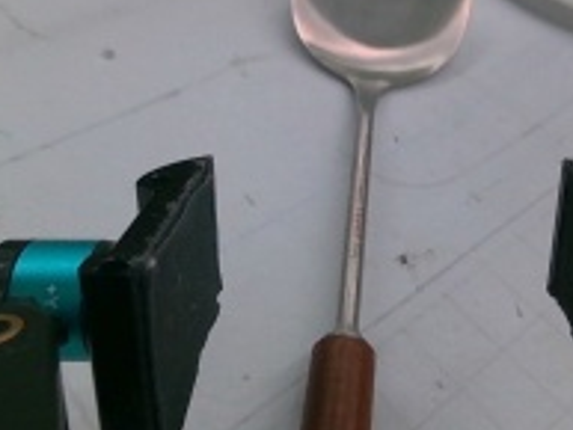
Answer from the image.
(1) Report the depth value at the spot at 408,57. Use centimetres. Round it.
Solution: about 28 centimetres
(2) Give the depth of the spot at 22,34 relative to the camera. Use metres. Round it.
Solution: about 0.28 metres
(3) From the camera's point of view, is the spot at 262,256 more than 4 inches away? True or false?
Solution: true
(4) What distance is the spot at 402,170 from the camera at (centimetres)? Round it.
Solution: about 24 centimetres
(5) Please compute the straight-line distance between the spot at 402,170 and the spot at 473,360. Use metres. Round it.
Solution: about 0.08 metres
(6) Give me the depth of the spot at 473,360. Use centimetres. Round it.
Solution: about 19 centimetres
